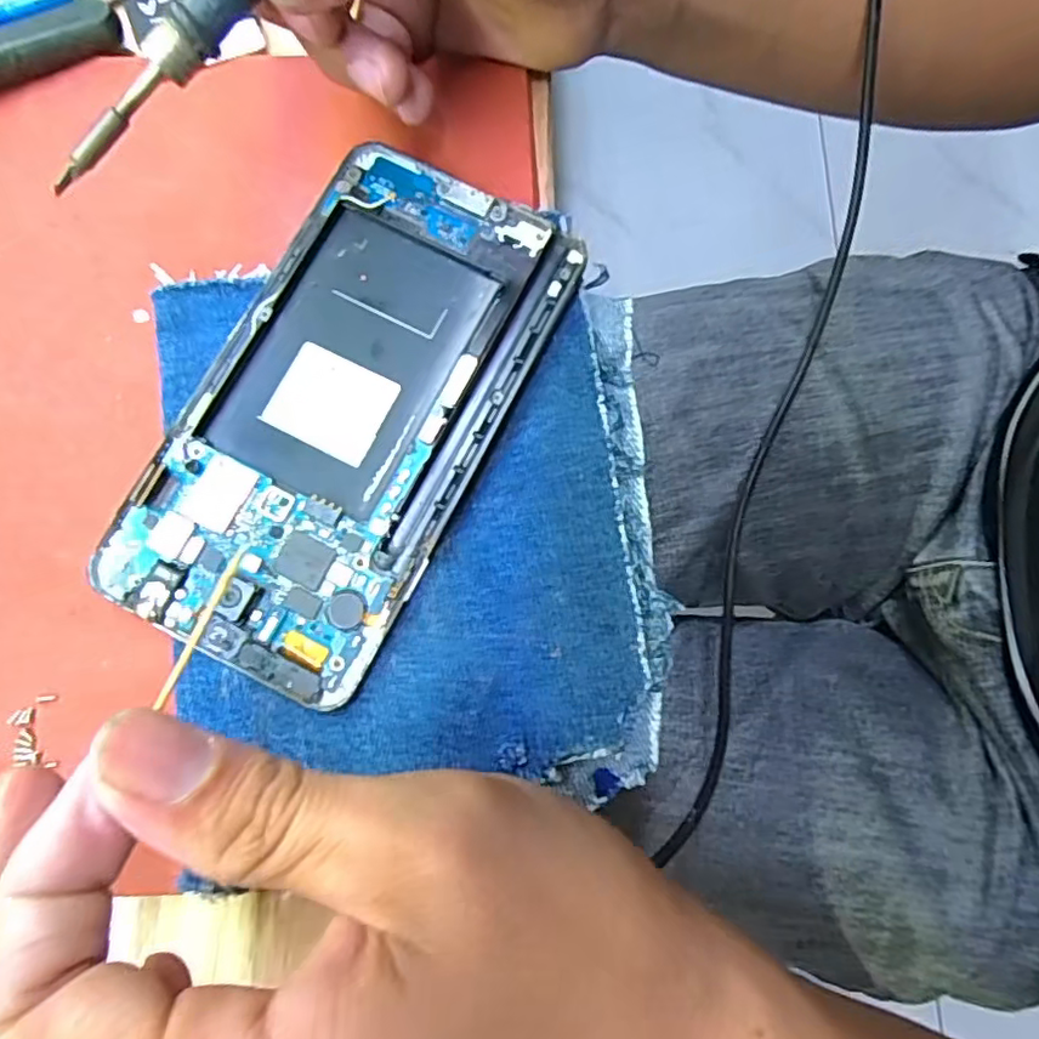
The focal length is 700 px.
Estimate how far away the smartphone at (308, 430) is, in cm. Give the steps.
Opposite edges: (476, 187), (208, 655)
Physical size across the line of sight: about 14.9 cm
Size in the image = sqrt((476 - 208)^2 + (655 - 187)^2) = 539 px
Depth = focal length * physical size / size in the image = 700 * 14.9 / 539 = 19.4 cm
